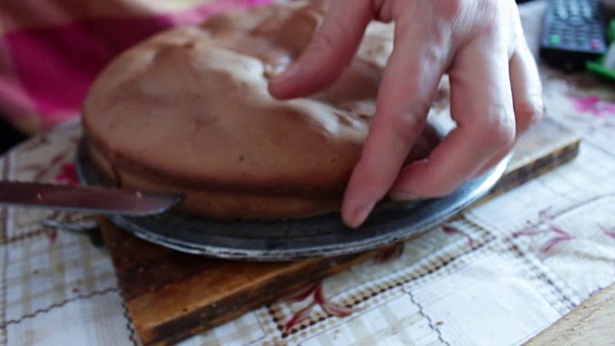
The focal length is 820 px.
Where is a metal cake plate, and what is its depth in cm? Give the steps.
Position in the image: (299, 229)
Edges: (118, 225), (495, 183)
Size in the image = √((495 - 118)² + (225 - 183)²) = 379 px
Actual size ≈ 22.0 cm
Depth = focal length × actual size / size in the image = 820 × 22.0 / 379 = 47.6 cm
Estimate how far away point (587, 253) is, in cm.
50.2
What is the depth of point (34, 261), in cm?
53.9
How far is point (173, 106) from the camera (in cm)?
49.1
